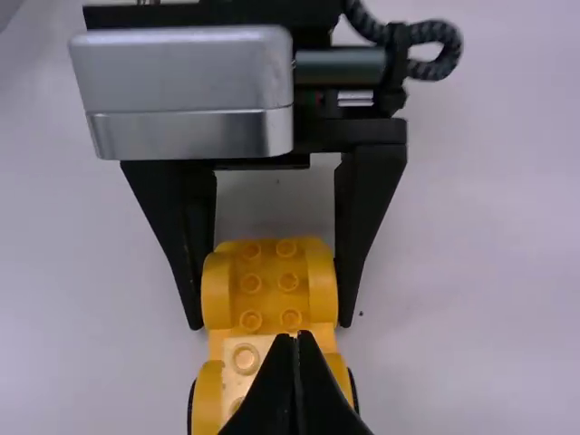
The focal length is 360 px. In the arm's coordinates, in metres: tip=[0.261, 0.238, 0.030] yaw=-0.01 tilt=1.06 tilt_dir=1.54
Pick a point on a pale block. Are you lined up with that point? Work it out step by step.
Pale block: pixel (244, 352)
Where the gripper would land, going straight down: (288, 395)
Error right in the picture ≈ -0.017 m
Error up in the picture ≈ 0.011 m
Picture right, in the arm's axes = (cos(yaw), sin(yaw)) = (cos(-0.01), sin(-0.01)) = (1.000, -0.010)
Picture up, in the arm's axes = (-sin(yaw), cos(yaw)) = (0.010, 1.000)
Move = error right · picture right + error up · picture up = -0.017 · (1.000, -0.010) + 0.011 · (0.010, 1.000) = (-0.017, 0.011) m
Goal = tip + move = (0.261, 0.238) + (-0.017, 0.011) = (0.244, 0.249) m
Length of the move = √((-0.017)² + 0.011²) = 0.02025 m
Lined up (within 0.02 m)? 0.02025 ≥ 0.02, so no
